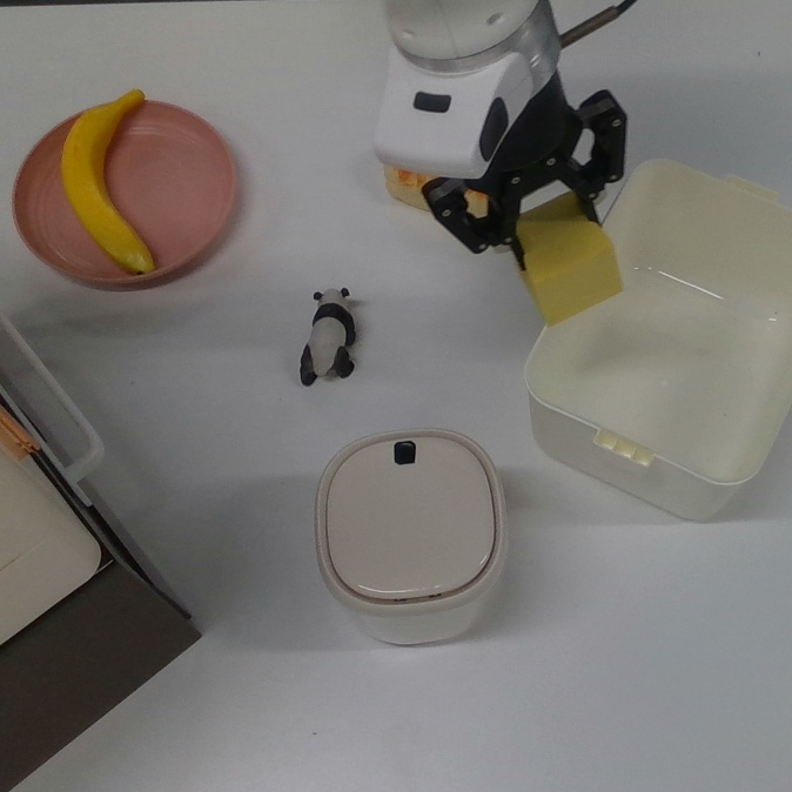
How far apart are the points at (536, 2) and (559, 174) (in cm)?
14.6
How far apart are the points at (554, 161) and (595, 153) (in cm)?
6.1
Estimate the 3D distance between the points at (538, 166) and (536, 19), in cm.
13.1
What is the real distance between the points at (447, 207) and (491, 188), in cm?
3.1
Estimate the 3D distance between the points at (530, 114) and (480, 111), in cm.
6.2
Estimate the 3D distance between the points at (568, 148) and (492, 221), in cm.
7.7
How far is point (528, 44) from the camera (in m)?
0.551
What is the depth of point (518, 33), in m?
0.542
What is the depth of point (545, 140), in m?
0.618
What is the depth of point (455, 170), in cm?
55.2
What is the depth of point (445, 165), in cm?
54.8
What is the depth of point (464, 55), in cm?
53.9
